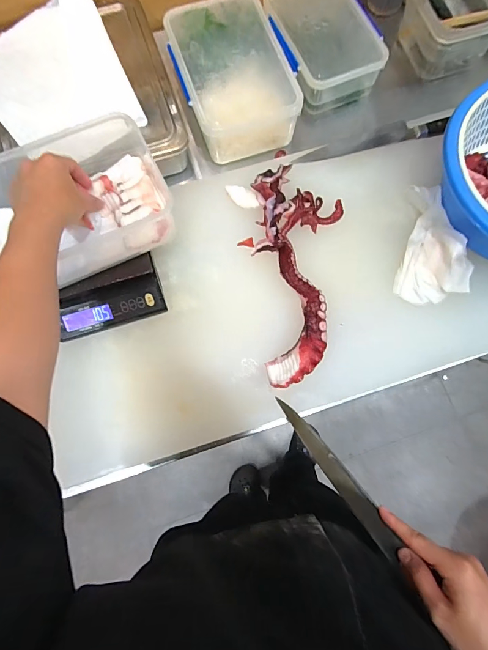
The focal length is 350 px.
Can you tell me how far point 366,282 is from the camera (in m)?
0.522

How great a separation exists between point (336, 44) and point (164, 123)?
0.304 m

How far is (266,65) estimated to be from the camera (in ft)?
1.860

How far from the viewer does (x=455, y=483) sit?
49.40 inches

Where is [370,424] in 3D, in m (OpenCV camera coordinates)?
(0.482, 0.383, 1.307)

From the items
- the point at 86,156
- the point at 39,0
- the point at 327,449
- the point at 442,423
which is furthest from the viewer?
the point at 442,423

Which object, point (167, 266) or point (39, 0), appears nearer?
point (167, 266)

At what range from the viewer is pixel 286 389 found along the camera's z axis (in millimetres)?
470

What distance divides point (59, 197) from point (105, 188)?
119mm

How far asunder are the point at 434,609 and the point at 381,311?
0.352m

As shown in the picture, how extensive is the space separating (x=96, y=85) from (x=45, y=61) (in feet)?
0.320

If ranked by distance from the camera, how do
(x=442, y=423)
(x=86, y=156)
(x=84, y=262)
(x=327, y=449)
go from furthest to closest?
(x=442, y=423), (x=86, y=156), (x=84, y=262), (x=327, y=449)

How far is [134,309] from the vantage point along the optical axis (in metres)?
0.493

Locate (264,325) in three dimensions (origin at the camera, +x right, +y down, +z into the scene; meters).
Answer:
(0.030, 0.003, 0.509)

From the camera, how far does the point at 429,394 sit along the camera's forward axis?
133.4 centimetres

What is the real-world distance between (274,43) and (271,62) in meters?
0.025

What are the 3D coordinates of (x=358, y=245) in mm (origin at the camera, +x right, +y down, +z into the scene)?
(172, -117, 531)

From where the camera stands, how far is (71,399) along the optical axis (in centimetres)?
48.6

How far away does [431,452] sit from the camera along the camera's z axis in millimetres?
1287

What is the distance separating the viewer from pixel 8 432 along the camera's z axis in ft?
0.757

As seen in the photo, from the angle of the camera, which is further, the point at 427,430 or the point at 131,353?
the point at 427,430

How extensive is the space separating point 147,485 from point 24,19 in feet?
4.014
